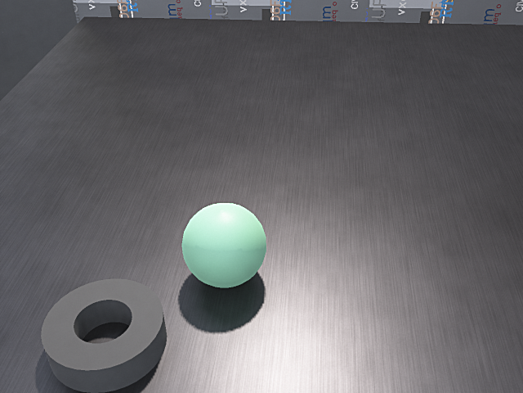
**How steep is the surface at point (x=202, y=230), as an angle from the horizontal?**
approximately 37°

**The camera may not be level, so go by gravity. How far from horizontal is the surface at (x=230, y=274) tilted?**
approximately 87°

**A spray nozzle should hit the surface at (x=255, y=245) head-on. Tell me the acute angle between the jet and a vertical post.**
approximately 65°

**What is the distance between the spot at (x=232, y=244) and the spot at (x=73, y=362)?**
approximately 106 mm

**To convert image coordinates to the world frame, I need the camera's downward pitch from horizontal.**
approximately 36°

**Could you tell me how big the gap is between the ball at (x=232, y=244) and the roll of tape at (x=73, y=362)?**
approximately 26 mm

